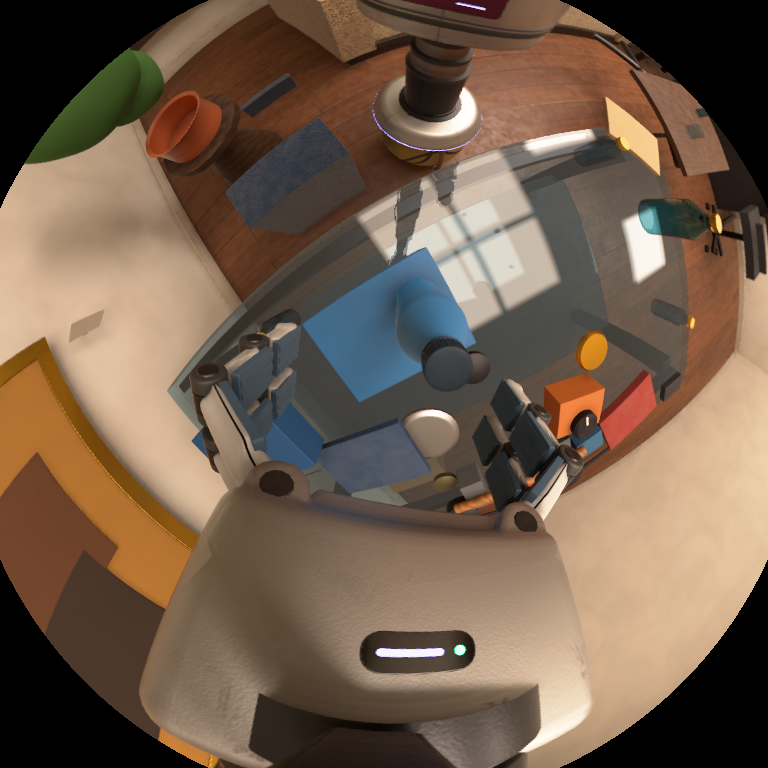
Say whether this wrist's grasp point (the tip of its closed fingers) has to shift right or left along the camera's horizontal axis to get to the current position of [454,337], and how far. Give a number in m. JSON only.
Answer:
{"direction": "right", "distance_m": 0.044}

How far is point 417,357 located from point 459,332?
0.129 ft

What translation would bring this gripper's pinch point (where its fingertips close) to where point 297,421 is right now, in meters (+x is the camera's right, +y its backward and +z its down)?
(-0.203, -0.402, 0.083)

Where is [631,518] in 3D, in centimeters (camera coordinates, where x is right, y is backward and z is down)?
(205.0, -116.8, 111.4)

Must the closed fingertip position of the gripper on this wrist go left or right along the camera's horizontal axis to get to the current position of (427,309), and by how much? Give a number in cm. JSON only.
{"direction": "right", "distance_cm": 2.8}

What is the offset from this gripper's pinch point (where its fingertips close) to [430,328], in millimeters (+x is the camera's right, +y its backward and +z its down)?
(27, -34, -43)

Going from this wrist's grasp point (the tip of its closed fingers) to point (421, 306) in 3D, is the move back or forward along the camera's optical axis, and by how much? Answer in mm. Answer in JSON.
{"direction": "forward", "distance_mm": 54}

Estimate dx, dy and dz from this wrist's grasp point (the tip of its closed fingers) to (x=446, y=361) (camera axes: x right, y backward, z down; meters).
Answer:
(0.031, -0.002, -0.016)

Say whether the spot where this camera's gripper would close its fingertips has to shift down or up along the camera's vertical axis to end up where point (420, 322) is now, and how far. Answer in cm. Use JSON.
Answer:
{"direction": "up", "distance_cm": 5.0}

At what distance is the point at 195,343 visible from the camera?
823mm

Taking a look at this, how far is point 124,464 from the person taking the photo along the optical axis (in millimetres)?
407

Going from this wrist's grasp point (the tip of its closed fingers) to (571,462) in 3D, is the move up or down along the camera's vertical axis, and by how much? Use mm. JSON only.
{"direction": "down", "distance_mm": 30}

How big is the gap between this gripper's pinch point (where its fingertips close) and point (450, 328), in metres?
0.07

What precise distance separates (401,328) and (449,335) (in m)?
0.05

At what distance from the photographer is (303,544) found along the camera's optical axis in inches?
1.46

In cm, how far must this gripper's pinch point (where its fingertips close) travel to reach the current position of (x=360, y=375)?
30.7

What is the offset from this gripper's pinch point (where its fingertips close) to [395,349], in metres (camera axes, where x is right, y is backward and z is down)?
(0.012, -0.276, -0.060)

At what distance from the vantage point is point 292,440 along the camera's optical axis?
0.51 metres

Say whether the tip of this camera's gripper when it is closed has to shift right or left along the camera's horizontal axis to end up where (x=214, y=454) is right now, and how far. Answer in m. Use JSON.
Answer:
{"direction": "left", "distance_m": 0.076}

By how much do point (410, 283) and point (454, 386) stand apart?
21.2 centimetres
